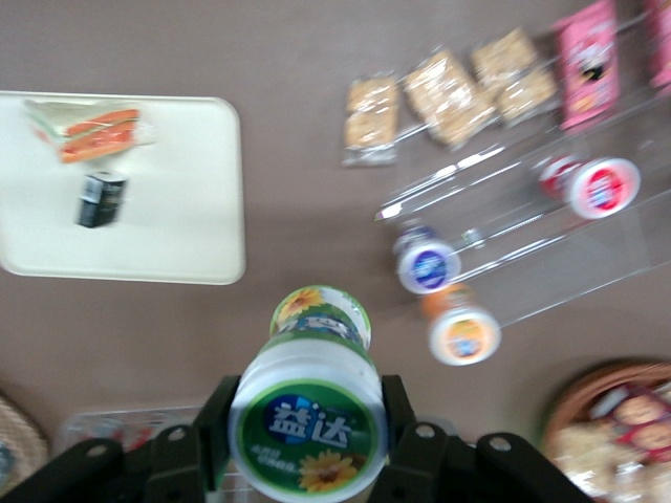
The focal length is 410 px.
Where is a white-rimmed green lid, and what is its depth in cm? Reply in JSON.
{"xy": [308, 425], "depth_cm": 12.7}
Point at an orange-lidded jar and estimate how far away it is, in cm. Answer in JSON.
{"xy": [461, 337], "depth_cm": 37.1}
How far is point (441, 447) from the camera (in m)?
0.10
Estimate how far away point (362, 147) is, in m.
0.51
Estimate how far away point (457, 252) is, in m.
0.59
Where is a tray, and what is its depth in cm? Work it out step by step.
Location: (178, 220)
Endpoints: (119, 280), (125, 96)
Apparent size = √((125 - 119)² + (280 - 96)²) = 184 px
Actual size ≈ 27.0 cm
Distance from the camera = focal length · actual size / apparent size = 410 · 27.0 / 184 = 60.2 cm
